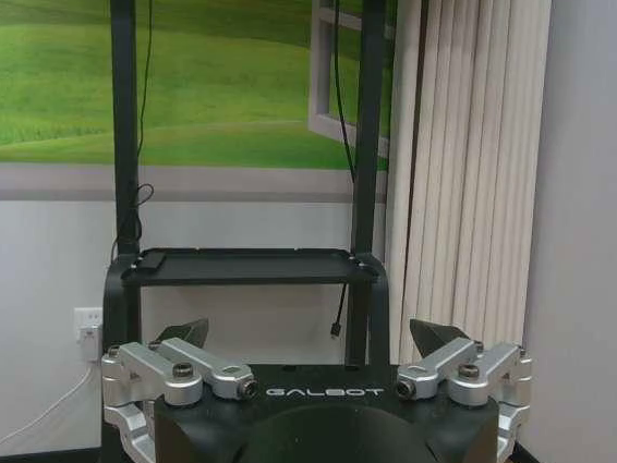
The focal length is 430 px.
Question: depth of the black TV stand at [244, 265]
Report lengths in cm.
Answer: 86.4 centimeters.

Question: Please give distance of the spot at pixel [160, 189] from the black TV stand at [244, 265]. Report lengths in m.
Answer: 0.304 meters.

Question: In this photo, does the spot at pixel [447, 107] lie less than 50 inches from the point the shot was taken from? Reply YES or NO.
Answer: YES.

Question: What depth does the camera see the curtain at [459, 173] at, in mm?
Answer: 1007 millimeters.

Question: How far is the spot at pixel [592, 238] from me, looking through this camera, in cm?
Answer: 94.7 centimeters.

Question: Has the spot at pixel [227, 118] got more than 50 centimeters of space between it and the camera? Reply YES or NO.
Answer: YES.

